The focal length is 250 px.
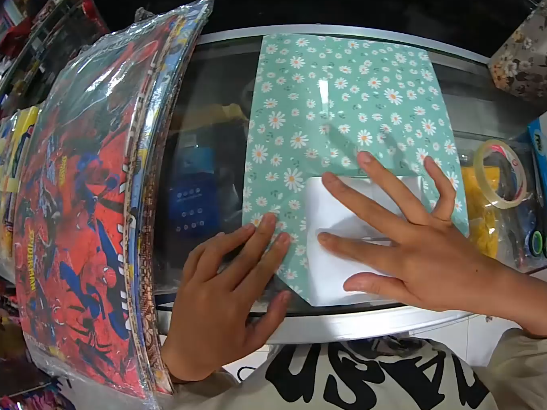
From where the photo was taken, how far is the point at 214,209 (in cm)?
36.5

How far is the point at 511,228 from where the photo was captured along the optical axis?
12.63 inches

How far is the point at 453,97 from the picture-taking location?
0.652 metres

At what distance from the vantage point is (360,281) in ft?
0.544

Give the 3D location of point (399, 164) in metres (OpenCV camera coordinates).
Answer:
(0.122, -0.041, 0.219)

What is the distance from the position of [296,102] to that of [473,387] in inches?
13.99

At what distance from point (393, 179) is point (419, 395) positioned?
197mm

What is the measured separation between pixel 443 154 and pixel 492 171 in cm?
28.6

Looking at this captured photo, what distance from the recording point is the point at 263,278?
0.643 feet

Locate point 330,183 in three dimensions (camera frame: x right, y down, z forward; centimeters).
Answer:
(4.3, -1.7, 18.4)

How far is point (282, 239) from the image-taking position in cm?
21.3

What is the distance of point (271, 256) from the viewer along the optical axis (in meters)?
0.204

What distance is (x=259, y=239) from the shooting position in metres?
0.207

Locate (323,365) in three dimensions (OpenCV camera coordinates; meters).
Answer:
(0.042, 0.158, 0.202)

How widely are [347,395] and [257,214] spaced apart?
187mm

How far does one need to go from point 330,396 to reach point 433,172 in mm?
213

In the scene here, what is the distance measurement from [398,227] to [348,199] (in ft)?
0.139

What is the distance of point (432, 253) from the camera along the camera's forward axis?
14.5 cm
